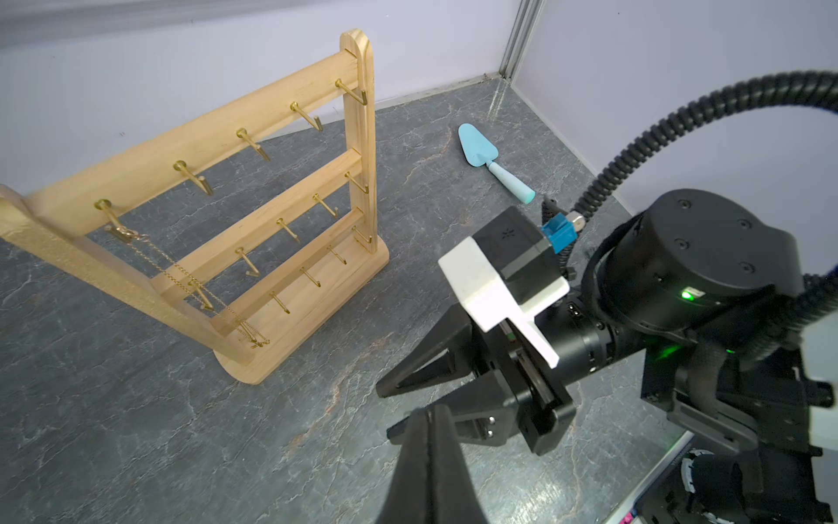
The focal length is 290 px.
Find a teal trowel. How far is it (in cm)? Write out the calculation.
Position in the image: (481, 153)
Opposite edges: (458, 132), (530, 201)
Apparent size = sqrt((530 - 458)^2 + (201 - 132)^2) = 100 px
Physical size: about 19.3 cm
Distance = focal length * physical size / apparent size = 290 * 19.3 / 100 = 56.0 cm
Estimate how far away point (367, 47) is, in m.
0.219
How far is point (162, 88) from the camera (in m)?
0.441
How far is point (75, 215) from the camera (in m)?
0.153
